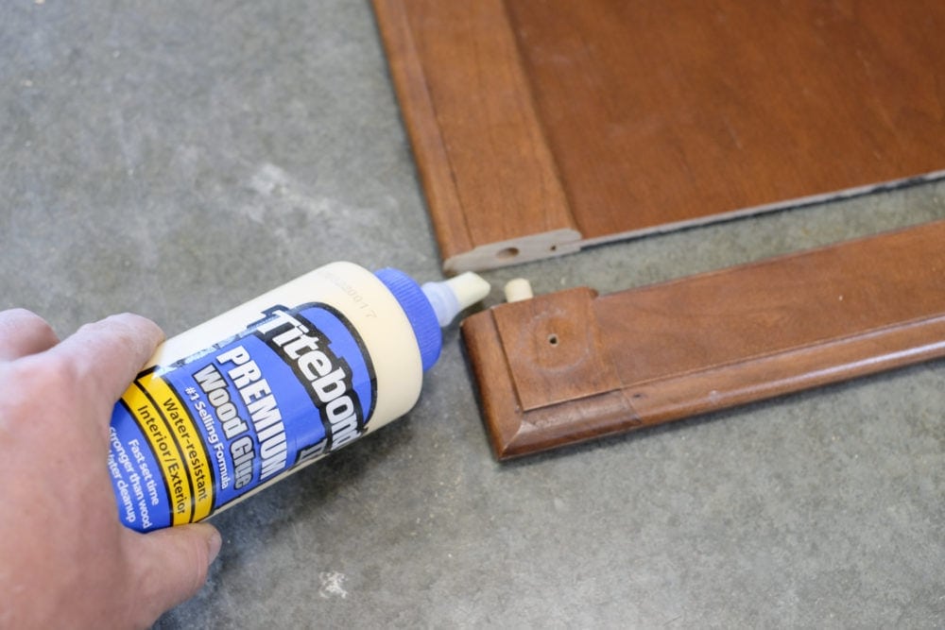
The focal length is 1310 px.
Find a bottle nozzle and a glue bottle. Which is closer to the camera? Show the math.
Bottle nozzle: pixel (455, 295), depth: about 57.8 cm
Glue bottle: pixel (275, 387), depth: about 51.2 cm
Depths: 51.2 < 57.8
Answer: glue bottle
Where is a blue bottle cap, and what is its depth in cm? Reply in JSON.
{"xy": [415, 313], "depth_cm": 54.8}
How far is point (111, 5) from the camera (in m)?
0.681
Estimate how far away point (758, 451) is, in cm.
59.6
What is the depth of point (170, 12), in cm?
68.2
